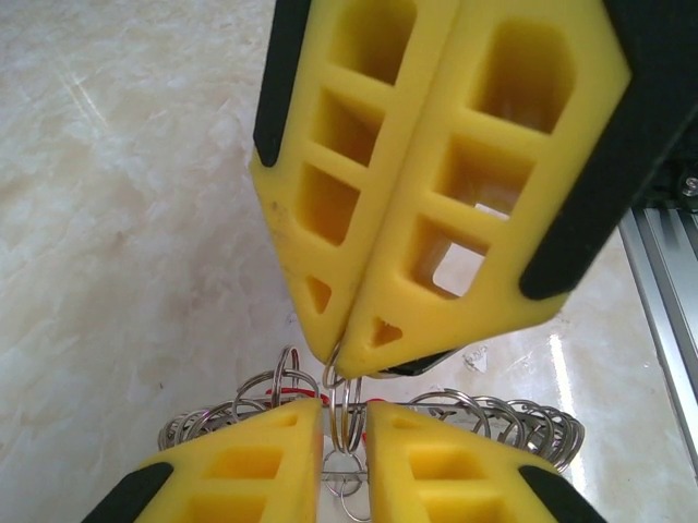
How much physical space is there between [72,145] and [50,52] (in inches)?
7.24

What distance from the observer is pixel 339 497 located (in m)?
0.216

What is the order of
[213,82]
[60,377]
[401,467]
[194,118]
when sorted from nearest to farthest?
[401,467]
[60,377]
[194,118]
[213,82]

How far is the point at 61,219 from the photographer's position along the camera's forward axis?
33.8cm

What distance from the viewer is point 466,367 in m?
0.248

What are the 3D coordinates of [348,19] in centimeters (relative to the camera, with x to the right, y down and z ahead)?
(0.1, -3.4, 5.8)

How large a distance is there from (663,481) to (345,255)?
0.239 meters

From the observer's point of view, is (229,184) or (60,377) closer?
(60,377)

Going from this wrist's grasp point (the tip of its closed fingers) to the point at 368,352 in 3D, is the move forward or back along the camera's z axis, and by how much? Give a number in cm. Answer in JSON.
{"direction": "back", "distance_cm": 2.6}

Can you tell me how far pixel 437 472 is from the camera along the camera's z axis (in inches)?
2.88

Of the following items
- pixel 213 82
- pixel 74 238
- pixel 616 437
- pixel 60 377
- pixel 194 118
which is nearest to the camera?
pixel 616 437

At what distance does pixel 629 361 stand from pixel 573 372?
0.034 metres

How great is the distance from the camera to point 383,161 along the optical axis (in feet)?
0.193

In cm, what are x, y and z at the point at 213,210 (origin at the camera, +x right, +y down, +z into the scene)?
(-9.9, -4.2, 33.1)

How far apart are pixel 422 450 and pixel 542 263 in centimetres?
3.8

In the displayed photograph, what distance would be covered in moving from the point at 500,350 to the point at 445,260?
0.225ft

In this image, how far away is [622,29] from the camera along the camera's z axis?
0.043 m

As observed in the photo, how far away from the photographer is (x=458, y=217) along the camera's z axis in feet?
0.181

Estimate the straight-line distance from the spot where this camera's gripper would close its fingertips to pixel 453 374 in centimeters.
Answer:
16.8

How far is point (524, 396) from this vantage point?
9.31 inches

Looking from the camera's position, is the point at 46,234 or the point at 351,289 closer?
the point at 351,289

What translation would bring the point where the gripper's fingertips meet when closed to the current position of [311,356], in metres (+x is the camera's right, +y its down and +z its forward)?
(-0.019, 0.021, 0.165)

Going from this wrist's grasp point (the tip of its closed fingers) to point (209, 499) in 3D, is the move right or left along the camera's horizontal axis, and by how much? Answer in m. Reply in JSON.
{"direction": "left", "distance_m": 0.019}

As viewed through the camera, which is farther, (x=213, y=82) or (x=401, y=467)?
(x=213, y=82)

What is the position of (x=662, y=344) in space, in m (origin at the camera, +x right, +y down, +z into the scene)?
(0.186, 0.046, 0.246)

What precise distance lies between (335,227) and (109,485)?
0.763 ft

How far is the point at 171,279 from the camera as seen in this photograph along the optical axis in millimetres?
298
